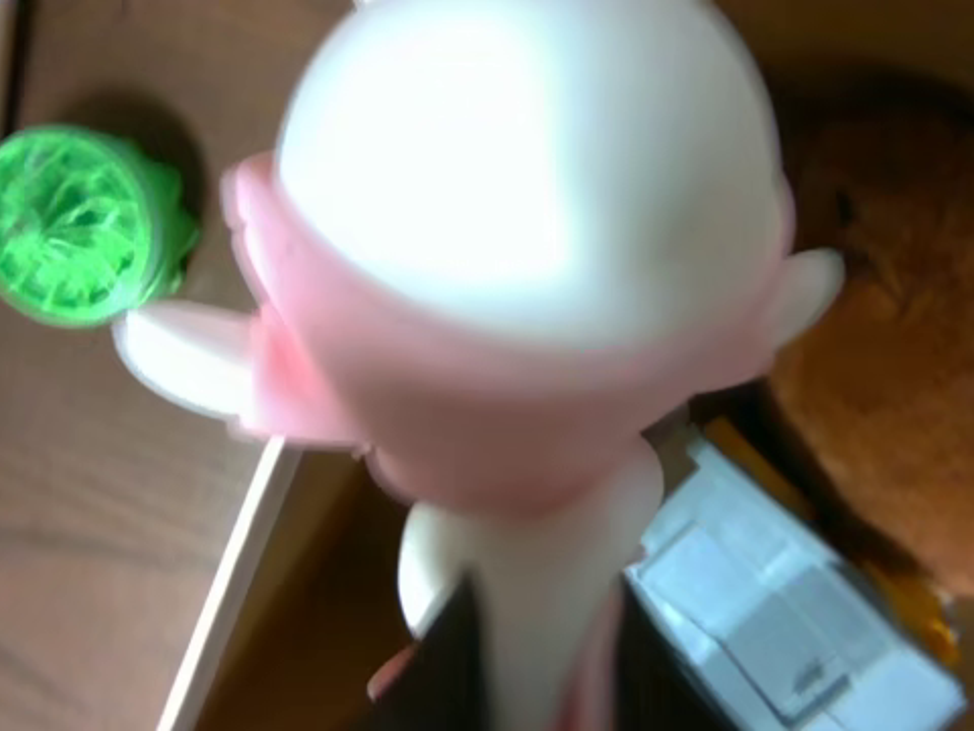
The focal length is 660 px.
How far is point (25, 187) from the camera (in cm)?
17.2
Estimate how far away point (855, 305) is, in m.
0.125
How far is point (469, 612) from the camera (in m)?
0.078
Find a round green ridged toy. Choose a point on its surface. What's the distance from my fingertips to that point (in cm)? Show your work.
Where the fingertips would meet: pixel (536, 604), depth ~ 9.5 cm
Round green ridged toy: pixel (82, 232), depth ~ 17.5 cm
Forward = object depth - fingertip depth = 17.5 - 9.5 = 8.0 cm
Right of the fingertips ~ -12.2 cm
Down from the fingertips ~ -7.0 cm
Total distance = sqrt(forward**2 + right**2 + down**2) = sqrt(8.0**2 + (-12.2)**2 + (-7.0)**2) = 16.2 cm
